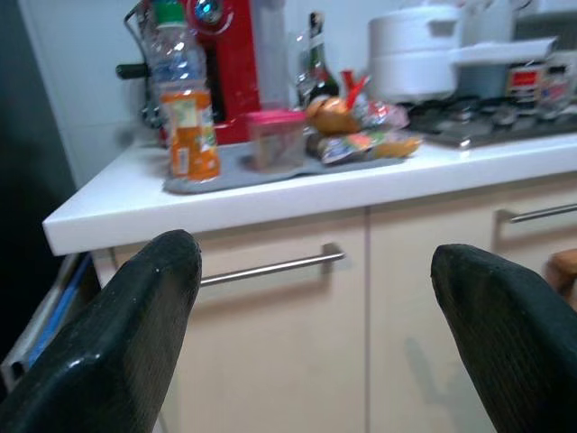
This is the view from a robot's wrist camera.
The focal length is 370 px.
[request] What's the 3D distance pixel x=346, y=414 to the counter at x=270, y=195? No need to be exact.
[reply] ~39 cm
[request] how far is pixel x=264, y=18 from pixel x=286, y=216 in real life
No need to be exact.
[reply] ~44 cm
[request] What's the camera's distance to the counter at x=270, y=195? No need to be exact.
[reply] ~41 cm
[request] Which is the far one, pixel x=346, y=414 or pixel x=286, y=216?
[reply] pixel x=346, y=414
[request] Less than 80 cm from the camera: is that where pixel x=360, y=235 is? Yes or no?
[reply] yes
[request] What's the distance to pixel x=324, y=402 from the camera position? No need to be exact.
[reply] ~55 cm
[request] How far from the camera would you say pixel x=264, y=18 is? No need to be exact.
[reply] ~67 cm
